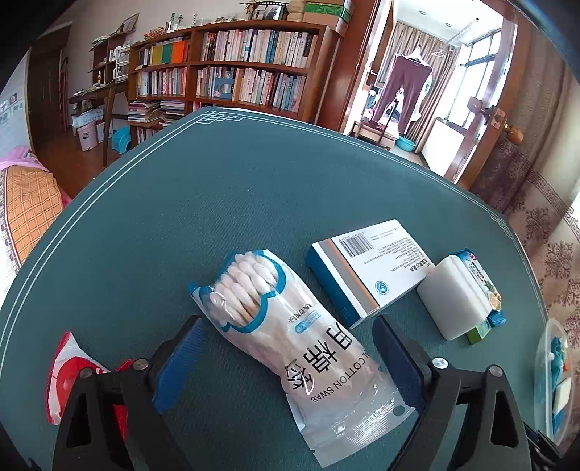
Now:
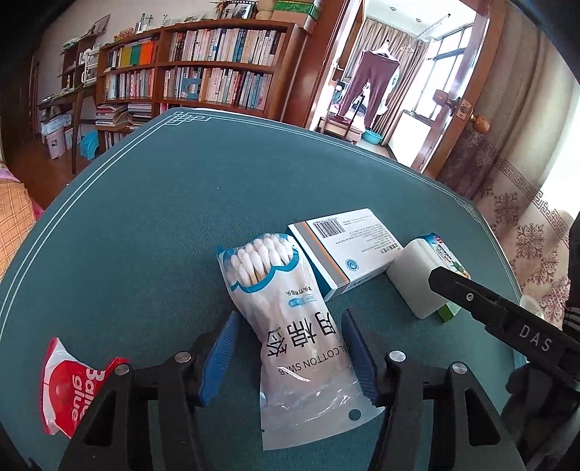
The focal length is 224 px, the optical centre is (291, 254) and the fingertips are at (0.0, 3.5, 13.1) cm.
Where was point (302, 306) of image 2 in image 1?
[310, 327]
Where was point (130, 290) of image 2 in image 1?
[153, 292]
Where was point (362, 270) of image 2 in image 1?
[392, 293]
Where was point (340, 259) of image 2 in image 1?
[370, 282]
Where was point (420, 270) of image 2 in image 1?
[451, 289]
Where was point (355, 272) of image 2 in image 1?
[385, 296]
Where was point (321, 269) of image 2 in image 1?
[349, 295]
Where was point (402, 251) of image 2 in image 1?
[434, 269]
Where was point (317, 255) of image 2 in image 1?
[344, 279]
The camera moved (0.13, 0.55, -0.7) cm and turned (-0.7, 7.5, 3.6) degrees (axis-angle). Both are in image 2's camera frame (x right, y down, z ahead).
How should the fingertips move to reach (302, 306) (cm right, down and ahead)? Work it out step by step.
In image 1: (310, 327)
Lens distortion: too large to triangulate
Depth by eye: about 11.0 cm
Right of the camera = (x - centre x) * depth / focal length = (302 - 291) * 11.0 / 224 = 0.5 cm
Down from the camera = (y - centre y) * depth / focal length = (306 - 254) * 11.0 / 224 = 2.6 cm
Offset = (right, down, depth) - fingertips = (0.5, 2.6, 11.0) - (0.0, 3.5, 13.1) = (0.5, -0.9, -2.1) cm
Would the fingertips close on that exact spot? maybe
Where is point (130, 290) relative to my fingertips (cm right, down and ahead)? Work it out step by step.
In image 1: (153, 292)
Lens distortion: too large to triangulate
Depth by eye: about 12.6 cm
Right of the camera: about -11.3 cm
Down from the camera: about 2.5 cm
Offset = (right, down, depth) - fingertips = (-11.3, 2.5, 12.6) - (0.0, 3.5, 13.1) = (-11.3, -1.0, -0.5) cm
Would the fingertips close on that exact spot? no
